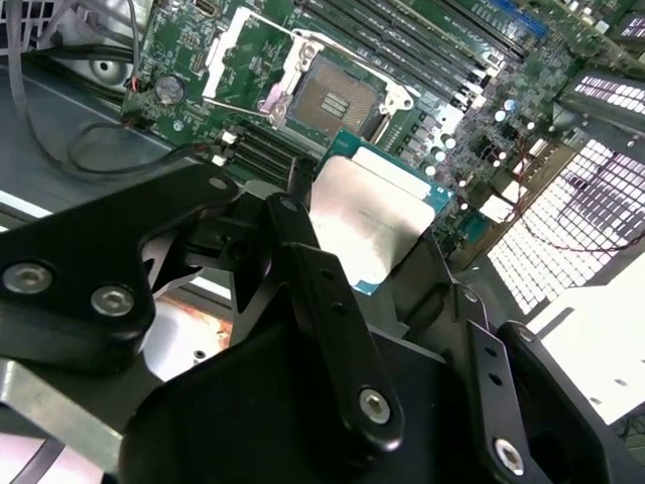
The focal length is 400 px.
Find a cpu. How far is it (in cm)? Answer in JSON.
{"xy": [375, 214], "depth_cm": 14.5}
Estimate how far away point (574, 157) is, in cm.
28.2
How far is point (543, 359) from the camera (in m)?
0.104
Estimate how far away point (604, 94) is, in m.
0.255
